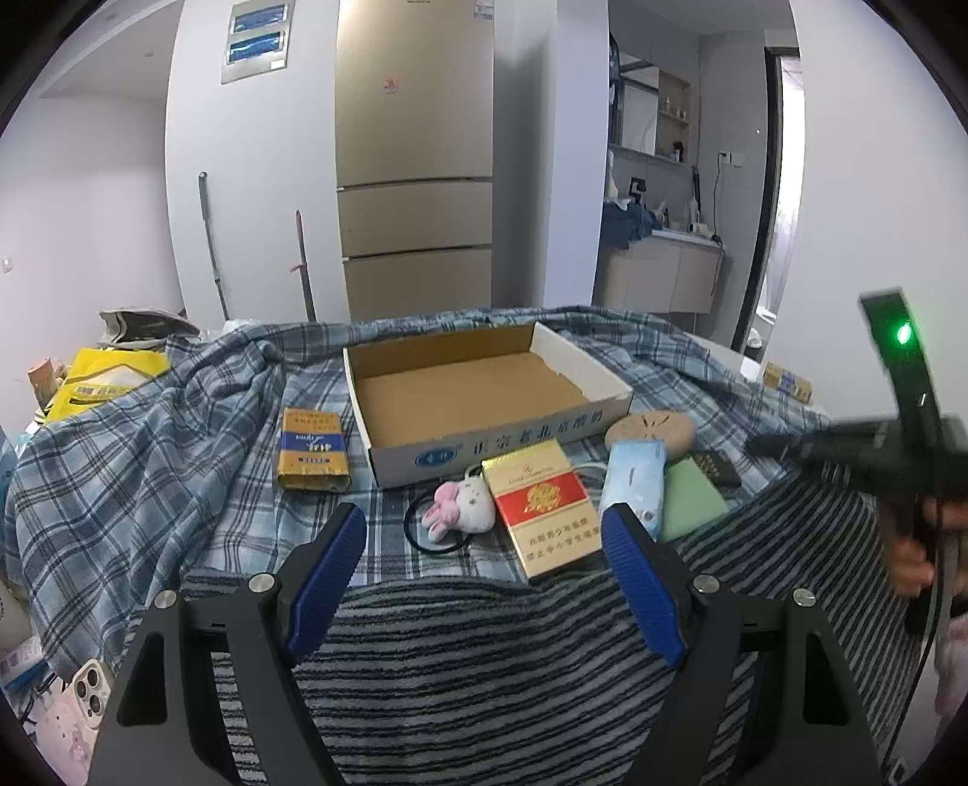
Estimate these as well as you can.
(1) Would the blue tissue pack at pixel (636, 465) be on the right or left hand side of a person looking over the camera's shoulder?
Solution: right
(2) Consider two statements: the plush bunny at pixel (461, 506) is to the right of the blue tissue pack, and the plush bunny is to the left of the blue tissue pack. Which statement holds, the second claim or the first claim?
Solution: the second claim
